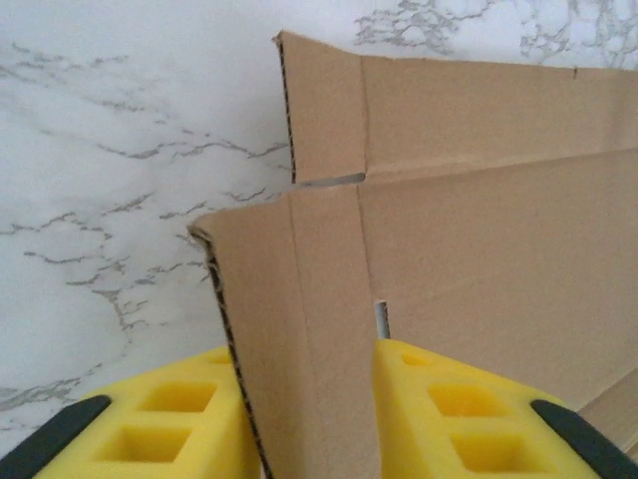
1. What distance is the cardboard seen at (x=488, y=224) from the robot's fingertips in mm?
137
